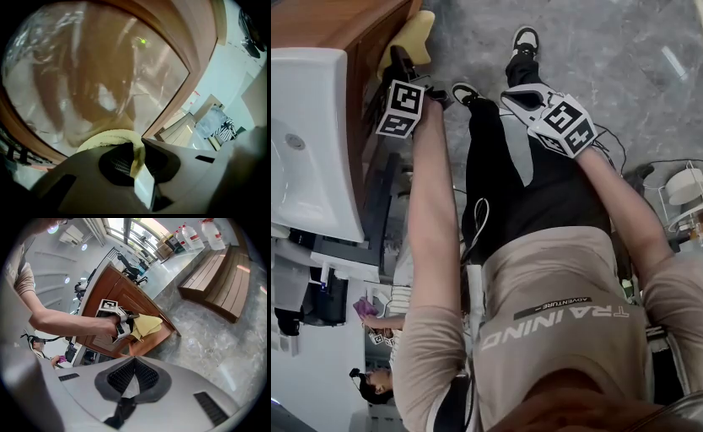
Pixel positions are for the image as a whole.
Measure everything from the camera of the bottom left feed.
- Tell me: the cloth @ (x=147, y=324) or the cabinet @ (x=118, y=291), which is nearer the camera?
- The closer one is the cabinet.
- how far the surface at (x=151, y=342) from the cloth @ (x=147, y=324)
- Just about 37.9 centimetres.
- Which is further into the scene, the surface at (x=191, y=339) or the surface at (x=108, y=334)?
- Looks like the surface at (x=191, y=339).
- The surface at (x=108, y=305) and the surface at (x=174, y=348): how much farther off is the second one?
- About 32.2 centimetres.
- the surface at (x=151, y=342) further from lens than the surface at (x=190, y=345)
Yes or no?
- yes
- How far is the cabinet @ (x=118, y=291) located from the surface at (x=174, y=357)?
- The distance is about 67.1 centimetres.
